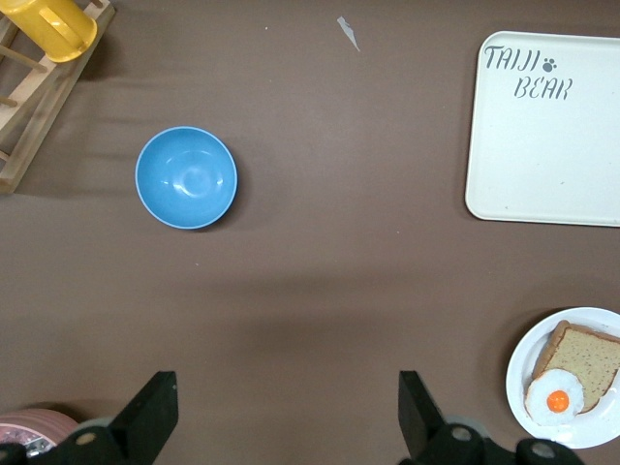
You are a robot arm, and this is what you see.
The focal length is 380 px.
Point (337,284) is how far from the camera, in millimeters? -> approx. 562 millimeters
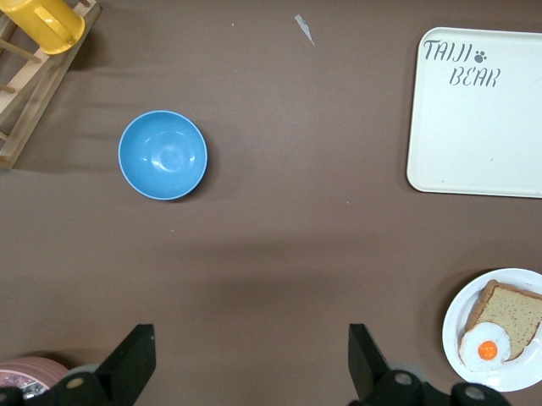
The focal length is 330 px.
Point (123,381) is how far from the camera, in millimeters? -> approx. 119 millimeters
